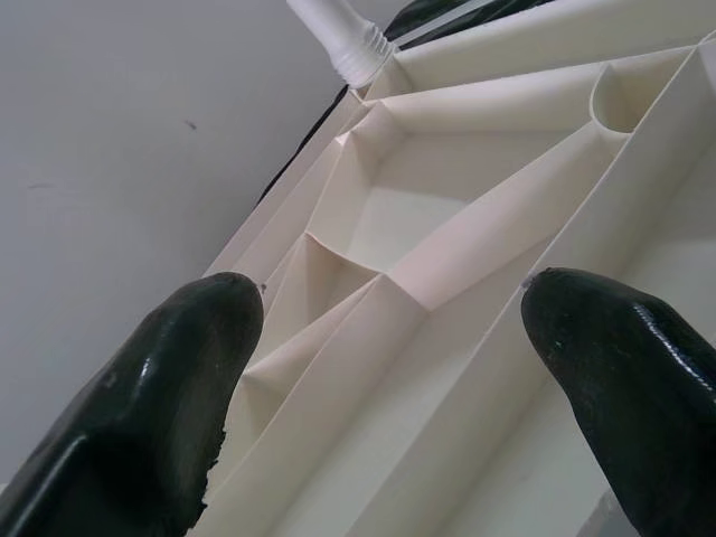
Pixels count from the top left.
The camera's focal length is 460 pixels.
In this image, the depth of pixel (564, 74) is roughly 19 centimeters.
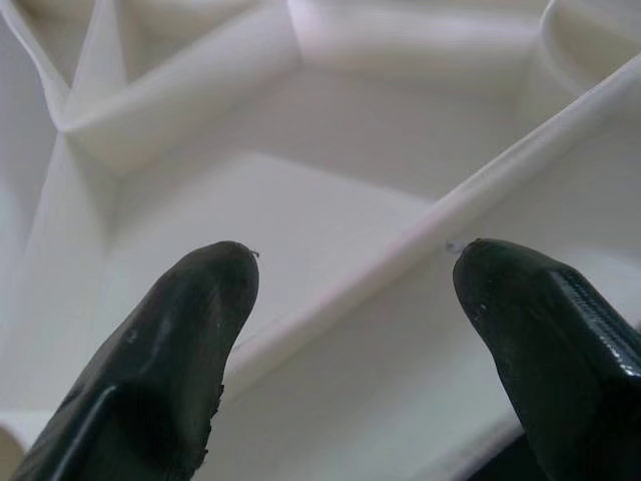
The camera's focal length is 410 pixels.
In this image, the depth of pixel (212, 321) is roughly 7 centimeters.
